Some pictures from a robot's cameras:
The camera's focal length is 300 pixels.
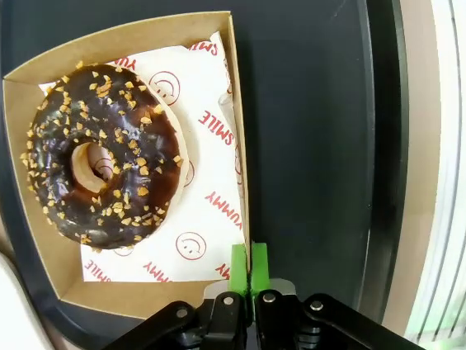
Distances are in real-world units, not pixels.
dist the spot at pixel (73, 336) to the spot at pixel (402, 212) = 26.4 cm
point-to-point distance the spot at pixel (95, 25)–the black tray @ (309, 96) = 12.9 cm
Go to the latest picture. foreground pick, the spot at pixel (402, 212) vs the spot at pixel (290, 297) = the spot at pixel (290, 297)
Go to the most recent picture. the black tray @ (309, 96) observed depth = 14.3 cm
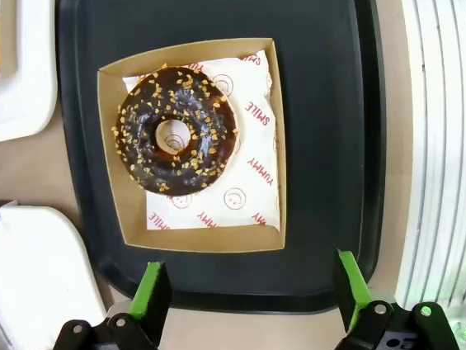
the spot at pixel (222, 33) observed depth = 21.3 cm
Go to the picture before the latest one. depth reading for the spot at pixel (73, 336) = 20.6 cm
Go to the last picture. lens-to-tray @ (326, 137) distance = 21.8 cm
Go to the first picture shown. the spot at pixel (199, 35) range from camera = 12.4 cm
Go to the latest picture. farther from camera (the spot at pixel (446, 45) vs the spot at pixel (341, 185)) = the spot at pixel (446, 45)
